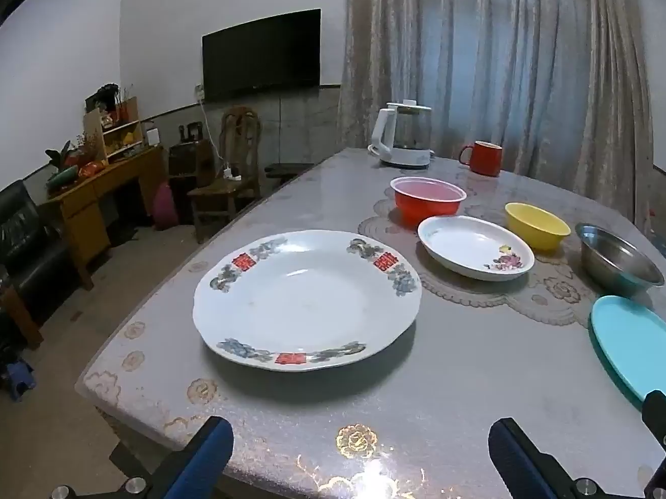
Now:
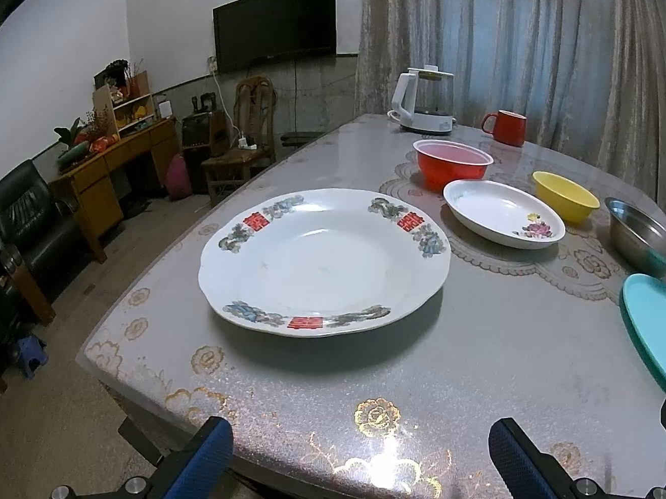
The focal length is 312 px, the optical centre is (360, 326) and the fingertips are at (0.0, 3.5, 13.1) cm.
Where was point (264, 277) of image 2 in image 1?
[252, 315]
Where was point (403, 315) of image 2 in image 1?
[378, 349]
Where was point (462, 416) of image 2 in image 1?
[435, 439]
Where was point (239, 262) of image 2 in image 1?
[229, 301]
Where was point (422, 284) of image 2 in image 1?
[395, 320]
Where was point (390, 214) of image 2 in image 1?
[367, 254]
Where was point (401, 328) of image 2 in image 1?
[377, 361]
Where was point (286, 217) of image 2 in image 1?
[272, 258]
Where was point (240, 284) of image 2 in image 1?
[230, 322]
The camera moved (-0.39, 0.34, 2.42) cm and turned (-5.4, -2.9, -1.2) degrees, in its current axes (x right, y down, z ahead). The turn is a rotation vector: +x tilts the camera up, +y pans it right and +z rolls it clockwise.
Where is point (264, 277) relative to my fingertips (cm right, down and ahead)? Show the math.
In image 1: (252, 315)
Lens distortion: small
With the camera's turn undone = (252, 315) rotated by (5.4, 2.9, 1.2) degrees = (269, 284)
Disparity in y = 284 − 277 = 7 px, too small to triangulate
Depth by eye ≈ 25.4 cm
Right of the camera ≈ -8.2 cm
Down from the camera ≈ -4.2 cm
Offset = (right, down, depth) − fingertips = (-8.2, -4.2, 25.4) − (0.0, 3.5, 13.1) = (-8.2, -7.7, 12.3) cm
If I closed now, would that point be between the fingertips? no
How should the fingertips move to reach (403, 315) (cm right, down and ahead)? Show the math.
In image 1: (378, 349)
Lens distortion: too large to triangulate
Depth by eye ≈ 18.3 cm
Right of the camera = (x − centre x) × depth / focal length = (403 − 360) × 18.3 / 312 = 2.5 cm
Down from the camera = (y − centre y) × depth / focal length = (315 − 326) × 18.3 / 312 = -0.6 cm
Offset = (right, down, depth) − fingertips = (2.5, -0.6, 18.3) − (0.0, 3.5, 13.1) = (2.5, -4.1, 5.2) cm
If I closed now, would that point be between the fingertips? no
